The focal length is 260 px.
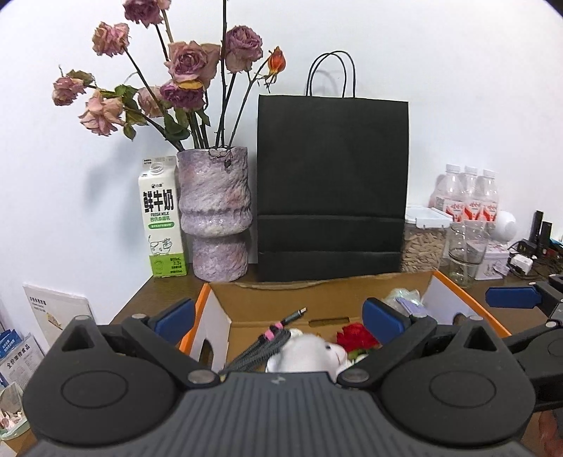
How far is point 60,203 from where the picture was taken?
0.56 metres

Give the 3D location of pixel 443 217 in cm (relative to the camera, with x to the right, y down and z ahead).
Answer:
(31.3, -3.4, 43.3)

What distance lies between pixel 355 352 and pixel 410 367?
232mm

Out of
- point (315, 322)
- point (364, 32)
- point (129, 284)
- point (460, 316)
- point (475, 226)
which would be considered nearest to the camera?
point (460, 316)

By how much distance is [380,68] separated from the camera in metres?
0.44

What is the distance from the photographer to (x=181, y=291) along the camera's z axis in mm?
446

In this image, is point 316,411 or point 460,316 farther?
point 460,316

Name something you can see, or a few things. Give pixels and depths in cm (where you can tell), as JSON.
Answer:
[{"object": "box", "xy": [281, 302], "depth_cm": 34.3}, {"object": "cable", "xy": [267, 343]}]

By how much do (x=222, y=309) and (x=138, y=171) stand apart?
40.0cm

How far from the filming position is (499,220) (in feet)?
1.58

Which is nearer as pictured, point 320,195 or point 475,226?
point 320,195

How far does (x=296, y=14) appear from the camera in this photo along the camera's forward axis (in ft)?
1.34

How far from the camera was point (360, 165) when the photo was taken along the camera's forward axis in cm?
40.4

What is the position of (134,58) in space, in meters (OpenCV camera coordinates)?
(-0.337, -0.413, 0.440)

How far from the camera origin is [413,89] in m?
0.45

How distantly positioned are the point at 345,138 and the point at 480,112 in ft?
1.35

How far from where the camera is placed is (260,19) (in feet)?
1.36

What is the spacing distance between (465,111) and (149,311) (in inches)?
30.40
